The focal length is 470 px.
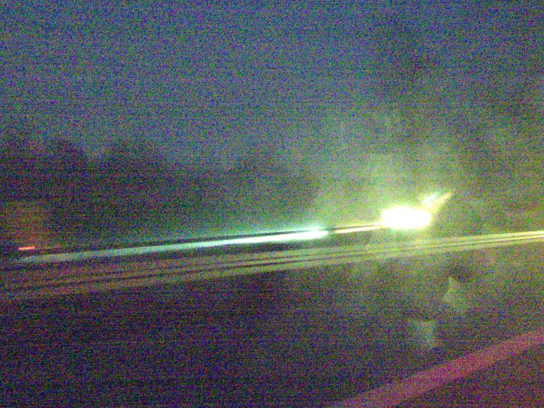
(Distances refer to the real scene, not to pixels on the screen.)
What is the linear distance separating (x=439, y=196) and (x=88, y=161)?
41.7 meters

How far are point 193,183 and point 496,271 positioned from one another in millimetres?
57541

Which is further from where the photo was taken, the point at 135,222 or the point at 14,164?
the point at 135,222

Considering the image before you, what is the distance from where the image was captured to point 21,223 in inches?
1230

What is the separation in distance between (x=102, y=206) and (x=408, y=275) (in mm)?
52459

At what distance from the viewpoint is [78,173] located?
56.7 metres

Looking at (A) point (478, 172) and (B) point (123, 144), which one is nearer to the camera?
(A) point (478, 172)

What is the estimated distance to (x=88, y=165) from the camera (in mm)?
56565

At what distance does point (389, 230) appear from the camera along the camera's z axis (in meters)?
32.7

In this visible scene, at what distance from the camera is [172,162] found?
6242 cm

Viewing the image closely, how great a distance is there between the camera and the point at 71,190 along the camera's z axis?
53106mm

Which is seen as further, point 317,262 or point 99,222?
point 99,222

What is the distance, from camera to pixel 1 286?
5.23 metres

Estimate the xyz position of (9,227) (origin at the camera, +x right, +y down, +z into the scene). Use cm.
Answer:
(-1570, 134, 3061)

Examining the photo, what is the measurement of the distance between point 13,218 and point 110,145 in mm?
27552

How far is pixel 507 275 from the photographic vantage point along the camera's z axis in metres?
8.78

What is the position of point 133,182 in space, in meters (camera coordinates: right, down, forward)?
(-16.48, -2.56, 59.46)

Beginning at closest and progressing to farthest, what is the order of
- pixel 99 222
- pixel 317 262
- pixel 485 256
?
pixel 317 262, pixel 485 256, pixel 99 222

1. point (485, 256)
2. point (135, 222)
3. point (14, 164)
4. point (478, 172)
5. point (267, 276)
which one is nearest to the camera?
point (267, 276)

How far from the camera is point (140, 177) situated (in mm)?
59976

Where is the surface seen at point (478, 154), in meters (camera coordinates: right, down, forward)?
(18.68, -4.32, 40.89)

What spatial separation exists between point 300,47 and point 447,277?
8041 millimetres

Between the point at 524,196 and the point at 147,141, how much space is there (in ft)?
138
